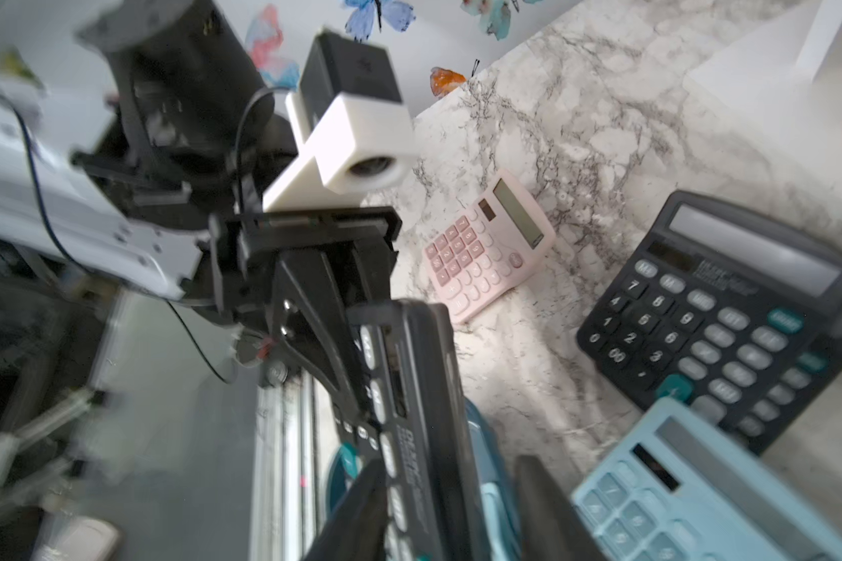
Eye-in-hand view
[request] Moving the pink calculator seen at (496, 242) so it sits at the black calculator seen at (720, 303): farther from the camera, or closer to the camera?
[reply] closer
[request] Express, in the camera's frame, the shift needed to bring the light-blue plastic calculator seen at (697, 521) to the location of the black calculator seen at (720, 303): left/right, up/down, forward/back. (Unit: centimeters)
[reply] right by 3.1; up by 13.3; forward by 1.9
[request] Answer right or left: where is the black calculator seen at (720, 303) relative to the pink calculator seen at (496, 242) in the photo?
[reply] right
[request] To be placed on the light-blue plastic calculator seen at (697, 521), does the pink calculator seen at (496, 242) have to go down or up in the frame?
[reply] down
